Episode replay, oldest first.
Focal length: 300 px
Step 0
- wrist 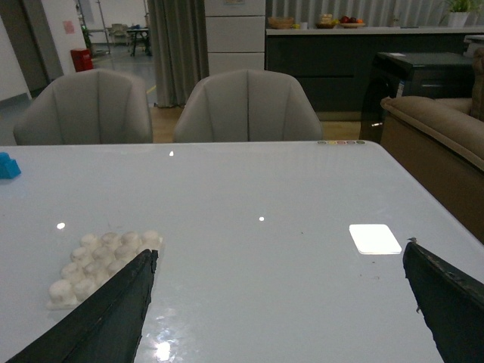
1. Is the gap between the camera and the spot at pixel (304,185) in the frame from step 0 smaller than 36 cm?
No
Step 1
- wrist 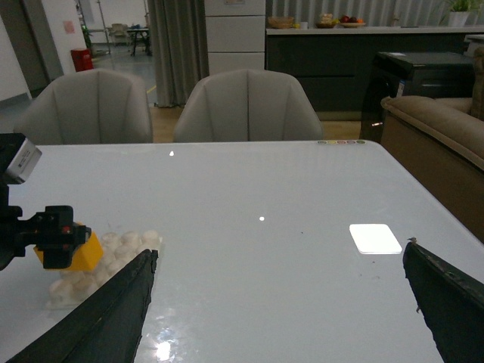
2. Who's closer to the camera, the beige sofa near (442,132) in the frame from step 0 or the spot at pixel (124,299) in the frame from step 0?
The spot at pixel (124,299) in the frame from step 0 is closer.
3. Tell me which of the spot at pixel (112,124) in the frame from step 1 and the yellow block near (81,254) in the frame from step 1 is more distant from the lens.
the spot at pixel (112,124) in the frame from step 1
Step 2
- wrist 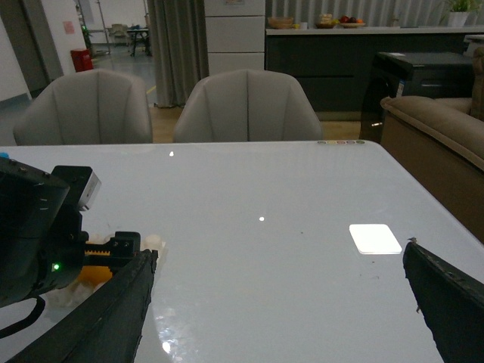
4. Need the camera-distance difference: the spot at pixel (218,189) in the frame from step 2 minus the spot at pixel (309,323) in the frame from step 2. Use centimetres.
By about 29.3 cm.
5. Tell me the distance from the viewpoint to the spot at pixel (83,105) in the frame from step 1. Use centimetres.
Close to 100.9 cm.
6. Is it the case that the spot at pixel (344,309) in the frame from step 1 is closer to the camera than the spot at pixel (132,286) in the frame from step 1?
No
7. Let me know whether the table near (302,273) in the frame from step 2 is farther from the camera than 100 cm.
No
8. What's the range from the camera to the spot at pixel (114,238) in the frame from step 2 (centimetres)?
The depth is 32.8 cm.
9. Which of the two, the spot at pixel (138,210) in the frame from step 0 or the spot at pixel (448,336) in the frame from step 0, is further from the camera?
It would be the spot at pixel (138,210) in the frame from step 0.
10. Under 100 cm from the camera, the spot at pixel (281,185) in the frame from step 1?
Yes
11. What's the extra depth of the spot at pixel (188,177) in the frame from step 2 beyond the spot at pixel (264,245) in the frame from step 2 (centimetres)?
21.3 cm more distance.
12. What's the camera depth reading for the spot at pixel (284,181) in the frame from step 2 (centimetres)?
68.7 cm, roughly.
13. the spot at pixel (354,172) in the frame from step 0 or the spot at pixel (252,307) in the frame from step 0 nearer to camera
That's the spot at pixel (252,307) in the frame from step 0.
